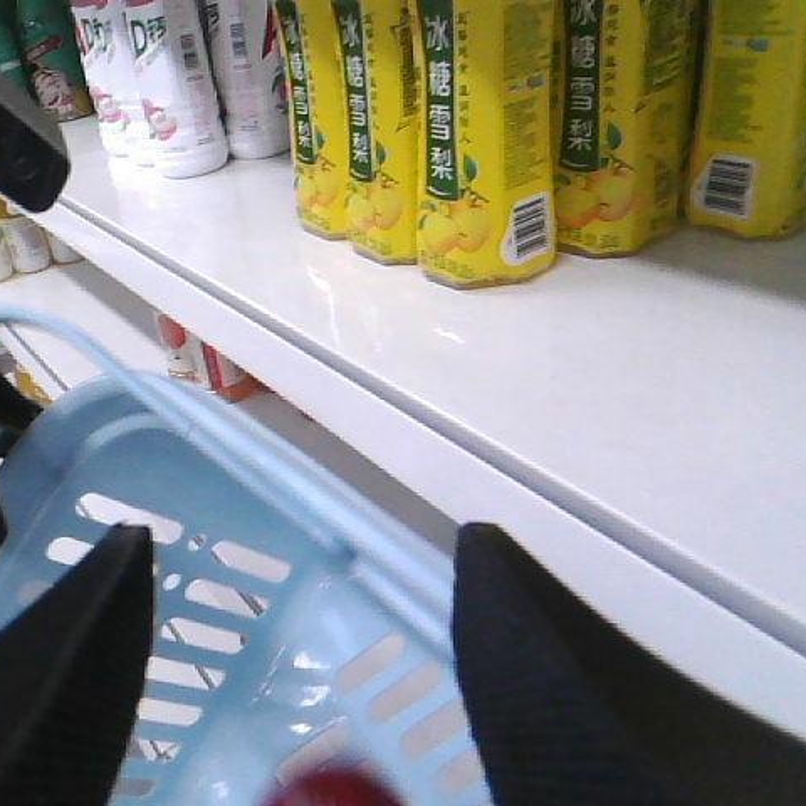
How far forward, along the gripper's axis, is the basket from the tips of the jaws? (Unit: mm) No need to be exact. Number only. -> 203
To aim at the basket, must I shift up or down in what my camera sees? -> down
